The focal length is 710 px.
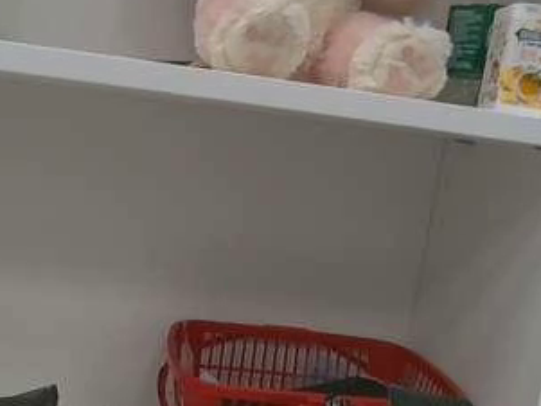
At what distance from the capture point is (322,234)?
69.4 centimetres

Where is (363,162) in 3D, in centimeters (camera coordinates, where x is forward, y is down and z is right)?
(69.3, -3.8, 8.8)

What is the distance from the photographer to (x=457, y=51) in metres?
0.565

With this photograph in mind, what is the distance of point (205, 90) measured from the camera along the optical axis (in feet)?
1.410

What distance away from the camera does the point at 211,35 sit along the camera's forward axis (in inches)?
18.61

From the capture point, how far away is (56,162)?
2.093 ft

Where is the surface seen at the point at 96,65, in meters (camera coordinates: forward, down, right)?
(0.415, -0.082, -0.104)

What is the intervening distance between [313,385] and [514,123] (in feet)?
1.099

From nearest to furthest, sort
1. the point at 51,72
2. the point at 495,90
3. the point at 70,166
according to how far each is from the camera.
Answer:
the point at 51,72 < the point at 495,90 < the point at 70,166

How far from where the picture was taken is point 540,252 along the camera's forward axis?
20.79 inches

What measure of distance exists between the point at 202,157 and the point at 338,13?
0.632 ft

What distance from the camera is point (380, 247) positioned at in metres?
0.706

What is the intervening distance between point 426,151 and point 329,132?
10.0 centimetres

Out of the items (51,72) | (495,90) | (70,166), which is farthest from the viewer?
(70,166)

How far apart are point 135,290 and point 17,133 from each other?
18.4 centimetres

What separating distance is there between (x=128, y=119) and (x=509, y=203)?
13.20 inches

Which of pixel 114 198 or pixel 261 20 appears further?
pixel 114 198

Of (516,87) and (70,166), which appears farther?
(70,166)

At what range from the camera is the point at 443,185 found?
0.696 metres

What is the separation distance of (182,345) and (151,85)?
0.930 feet

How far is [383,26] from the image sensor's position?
0.496 m

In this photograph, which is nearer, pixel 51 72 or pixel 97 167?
pixel 51 72

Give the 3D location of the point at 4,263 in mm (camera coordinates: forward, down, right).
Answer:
(640, 57, -252)
